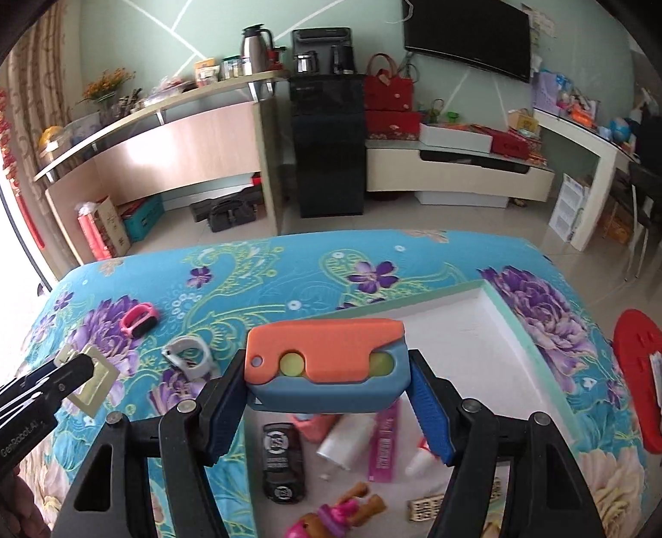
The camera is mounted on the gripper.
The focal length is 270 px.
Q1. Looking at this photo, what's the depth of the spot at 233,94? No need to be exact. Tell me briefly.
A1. The camera is separated from the spot at 233,94 by 1.19 meters.

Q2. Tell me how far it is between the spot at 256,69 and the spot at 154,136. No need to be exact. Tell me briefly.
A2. As the crow flies, the spot at 256,69 to the spot at 154,136 is 0.69 meters.

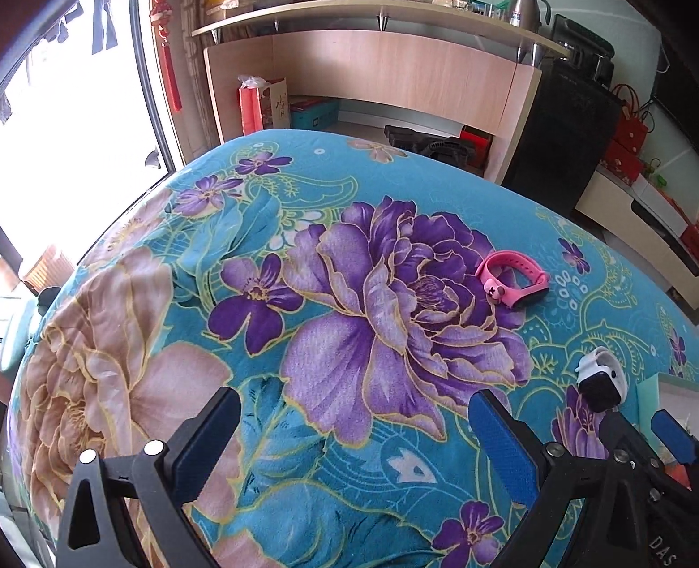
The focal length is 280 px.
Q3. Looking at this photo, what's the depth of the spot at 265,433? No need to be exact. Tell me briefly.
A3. The camera is separated from the spot at 265,433 by 0.13 meters.

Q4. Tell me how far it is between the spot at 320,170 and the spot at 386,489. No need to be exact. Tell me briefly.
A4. As the crow flies, the spot at 320,170 to the spot at 386,489 is 0.29 meters.

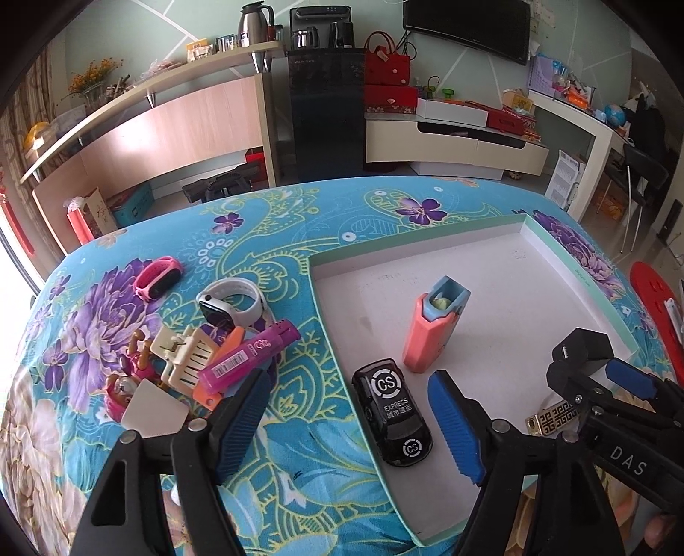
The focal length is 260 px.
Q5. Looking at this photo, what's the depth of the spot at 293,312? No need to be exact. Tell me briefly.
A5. The camera is separated from the spot at 293,312 by 0.22 meters.

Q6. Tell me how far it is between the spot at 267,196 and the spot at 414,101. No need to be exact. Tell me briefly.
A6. As the crow flies, the spot at 267,196 to the spot at 414,101 is 1.26 meters.

